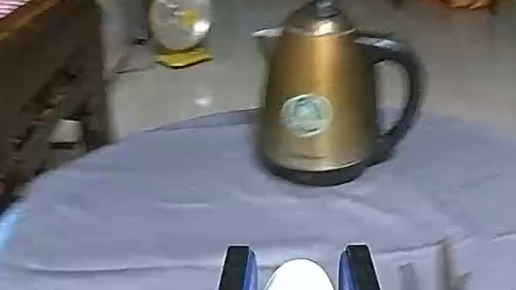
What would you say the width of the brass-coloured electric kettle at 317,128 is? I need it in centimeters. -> About 20.8 centimeters
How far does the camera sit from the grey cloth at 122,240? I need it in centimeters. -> About 58.8 centimeters
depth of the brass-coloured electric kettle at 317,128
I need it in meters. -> About 0.676 meters
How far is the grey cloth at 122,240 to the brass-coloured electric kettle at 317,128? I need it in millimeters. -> About 274 millimeters
